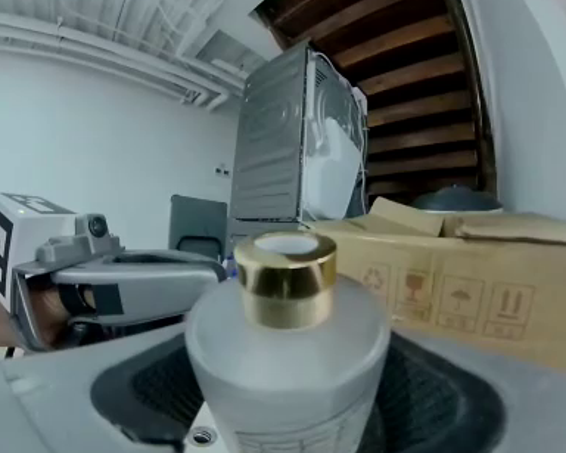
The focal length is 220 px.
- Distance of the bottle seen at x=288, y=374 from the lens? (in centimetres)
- Close to 6.0 cm.
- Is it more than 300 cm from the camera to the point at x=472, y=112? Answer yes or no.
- no
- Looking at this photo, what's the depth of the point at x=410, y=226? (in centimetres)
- 73.1 cm from the camera.
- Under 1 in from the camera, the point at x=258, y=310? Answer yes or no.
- no
